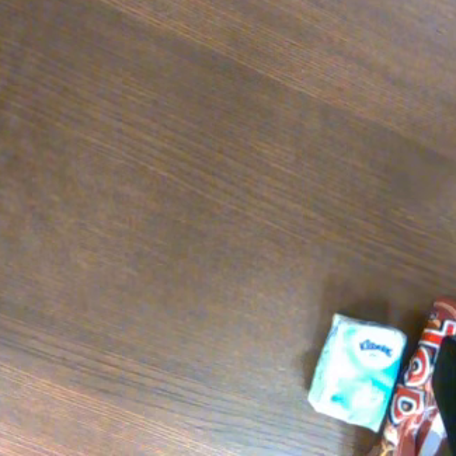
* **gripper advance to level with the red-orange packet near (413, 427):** 0.16 meters
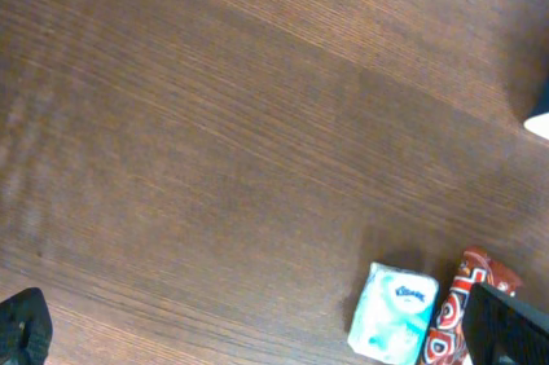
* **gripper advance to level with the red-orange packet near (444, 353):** 0.16 meters
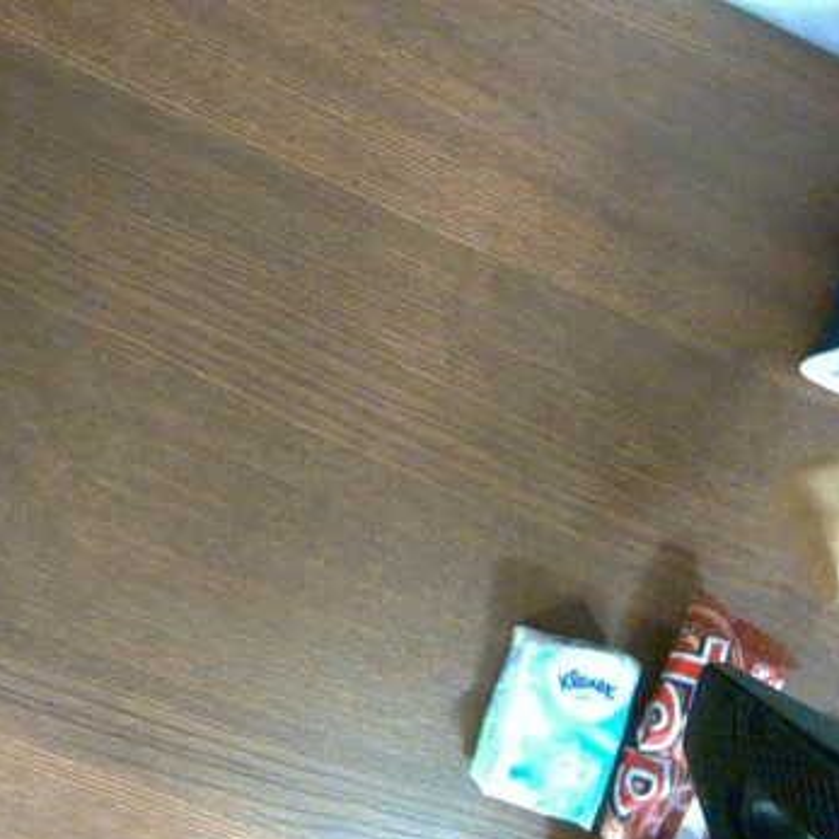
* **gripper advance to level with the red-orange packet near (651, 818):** 0.16 meters
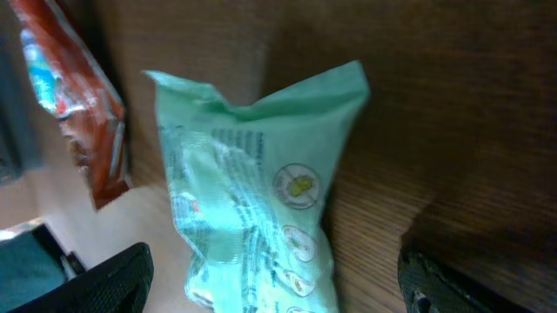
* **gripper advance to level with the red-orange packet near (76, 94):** 0.13 meters
